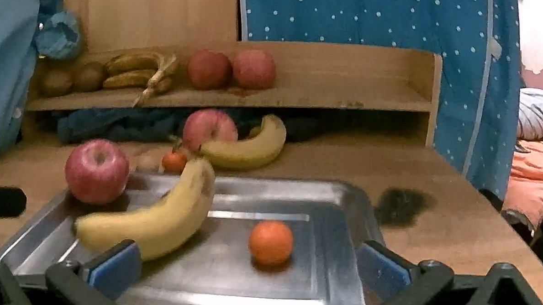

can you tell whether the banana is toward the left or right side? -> left
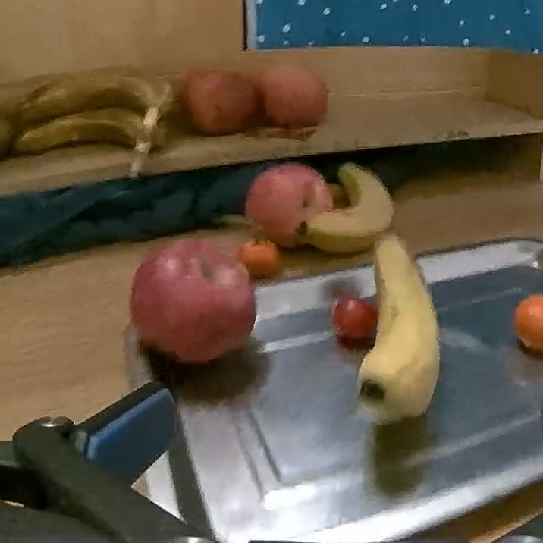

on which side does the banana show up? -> right
